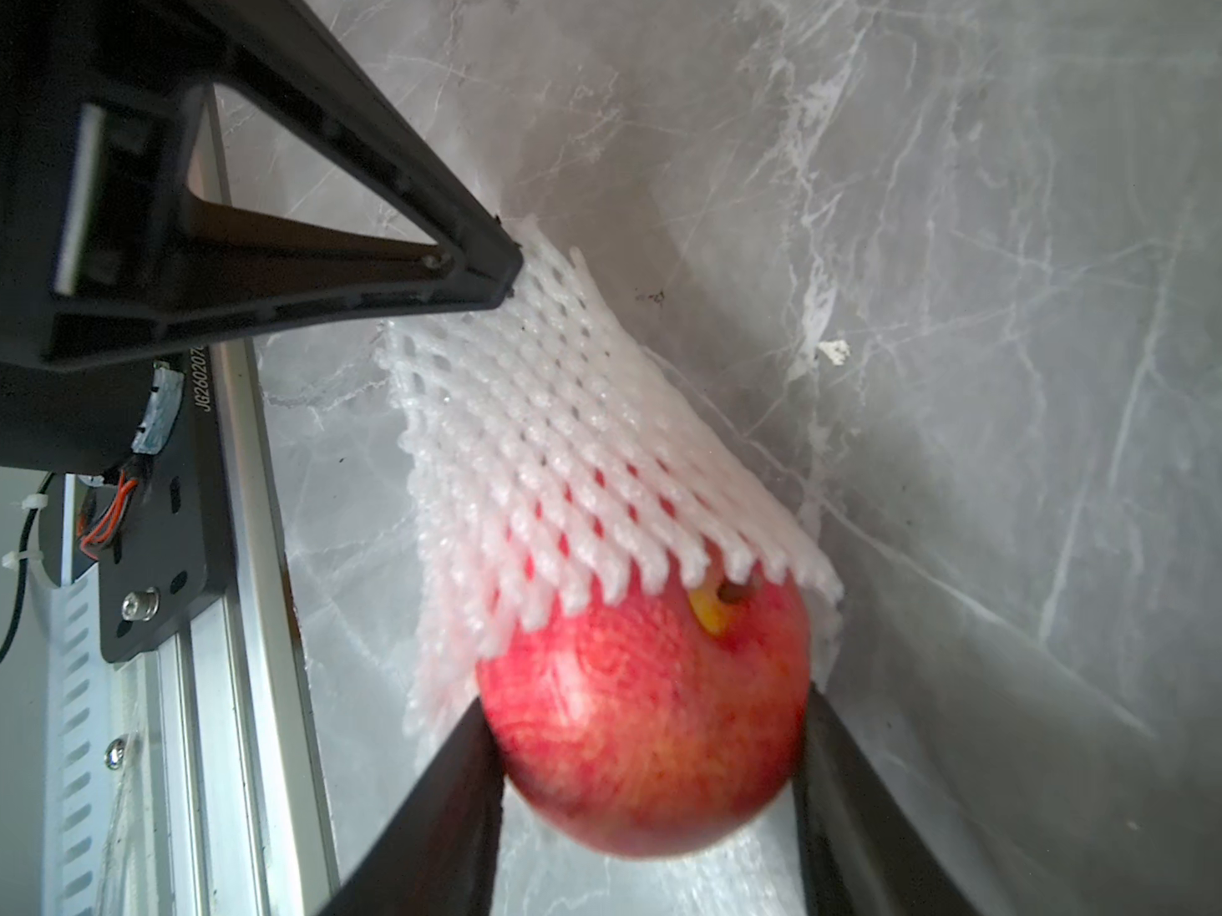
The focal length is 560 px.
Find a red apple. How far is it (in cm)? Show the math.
Position in the image: (647, 740)
Edges: (499, 748), (808, 691)
Apparent size = √((808 − 499)² + (748 − 691)²) = 314 px
True size ≈ 4.9 cm
Depth = focal length × true size / apparent size = 560 × 4.9 / 314 = 8.7 cm
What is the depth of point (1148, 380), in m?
0.116
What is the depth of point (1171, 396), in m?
0.114
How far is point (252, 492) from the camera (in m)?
0.229
